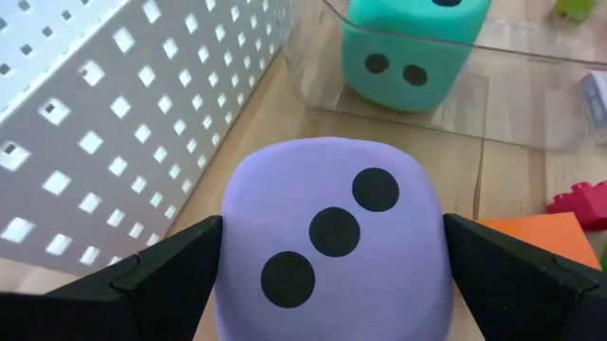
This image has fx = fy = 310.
1. Select the object closer to the gripper's fingertips: the purple die near column 334, row 275 or the orange card.
the purple die
2. Direction check: does moving the teal die near column 401, row 67 to the orange card mean going left or right in the image?
right
3. If someone dragged the purple die near column 334, row 275 to the teal die near column 401, row 67, would that drag bring the object closer to the camera or farther from it?
farther
4. To get to the purple die near column 334, row 275, what vertical direction in the photo does the teal die near column 401, row 67 need to move in?
down
